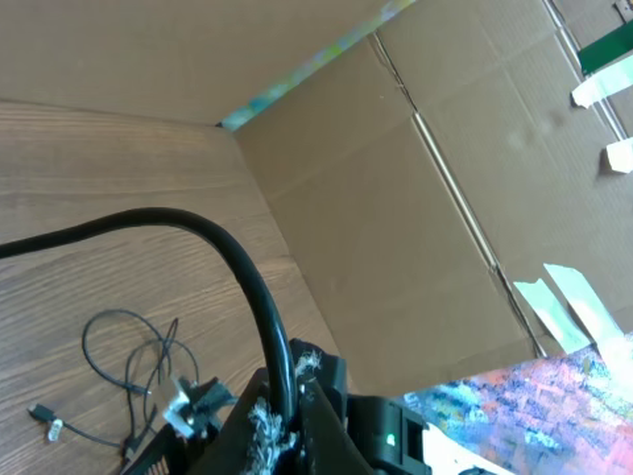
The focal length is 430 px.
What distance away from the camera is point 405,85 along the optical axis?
0.982 meters

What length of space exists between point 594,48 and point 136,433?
1033 millimetres

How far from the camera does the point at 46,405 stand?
19.16 inches

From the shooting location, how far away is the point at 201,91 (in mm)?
900

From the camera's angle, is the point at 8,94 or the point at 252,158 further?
the point at 252,158

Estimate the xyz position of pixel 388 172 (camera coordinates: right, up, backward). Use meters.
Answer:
(0.168, 0.155, -1.028)

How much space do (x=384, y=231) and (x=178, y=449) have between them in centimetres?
75.1

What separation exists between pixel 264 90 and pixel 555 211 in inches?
28.08

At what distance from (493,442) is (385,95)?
864 millimetres

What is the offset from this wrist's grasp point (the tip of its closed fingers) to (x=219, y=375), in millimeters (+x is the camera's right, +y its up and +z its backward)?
(-164, -208, -648)

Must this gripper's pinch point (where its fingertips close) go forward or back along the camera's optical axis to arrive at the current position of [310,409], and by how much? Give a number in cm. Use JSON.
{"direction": "back", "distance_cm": 2.3}

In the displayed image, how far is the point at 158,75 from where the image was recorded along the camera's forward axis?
2.519ft

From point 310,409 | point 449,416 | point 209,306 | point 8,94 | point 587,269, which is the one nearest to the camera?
point 310,409

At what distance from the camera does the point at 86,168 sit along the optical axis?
2.266 ft

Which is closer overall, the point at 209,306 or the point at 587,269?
the point at 209,306

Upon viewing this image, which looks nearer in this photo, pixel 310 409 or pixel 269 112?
pixel 310 409

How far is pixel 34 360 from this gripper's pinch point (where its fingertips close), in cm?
53.6

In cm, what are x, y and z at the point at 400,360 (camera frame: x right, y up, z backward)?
(20.9, -31.1, -109.4)

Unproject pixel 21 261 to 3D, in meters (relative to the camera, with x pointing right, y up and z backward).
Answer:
(-0.385, -0.032, -0.533)

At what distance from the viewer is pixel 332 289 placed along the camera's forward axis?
113.4cm

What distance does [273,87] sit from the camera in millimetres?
1072

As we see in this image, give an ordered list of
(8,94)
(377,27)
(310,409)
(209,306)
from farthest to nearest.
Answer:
(377,27) > (209,306) > (8,94) > (310,409)

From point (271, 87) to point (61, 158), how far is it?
56.0 centimetres

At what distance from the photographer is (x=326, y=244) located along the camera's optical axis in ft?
3.682

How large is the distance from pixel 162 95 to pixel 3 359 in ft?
1.858

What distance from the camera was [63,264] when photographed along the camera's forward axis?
0.582 m

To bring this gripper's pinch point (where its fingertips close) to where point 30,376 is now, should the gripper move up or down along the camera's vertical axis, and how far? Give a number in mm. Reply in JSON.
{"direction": "down", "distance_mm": 132}
